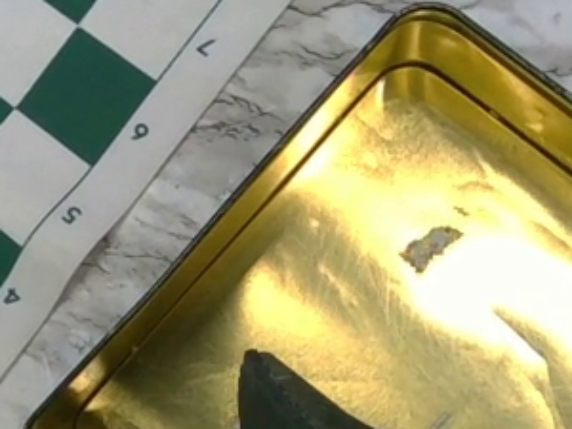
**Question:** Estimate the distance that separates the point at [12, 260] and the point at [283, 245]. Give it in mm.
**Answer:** About 94 millimeters apart.

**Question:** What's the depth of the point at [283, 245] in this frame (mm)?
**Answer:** About 272 millimeters from the camera.

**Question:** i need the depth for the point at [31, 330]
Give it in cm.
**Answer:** Roughly 27.4 centimeters from the viewpoint.

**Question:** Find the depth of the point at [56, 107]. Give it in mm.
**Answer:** 286 millimeters, roughly.

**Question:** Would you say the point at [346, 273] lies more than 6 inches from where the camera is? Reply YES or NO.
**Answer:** YES

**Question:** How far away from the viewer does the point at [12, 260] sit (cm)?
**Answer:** Depth: 27.8 centimeters.

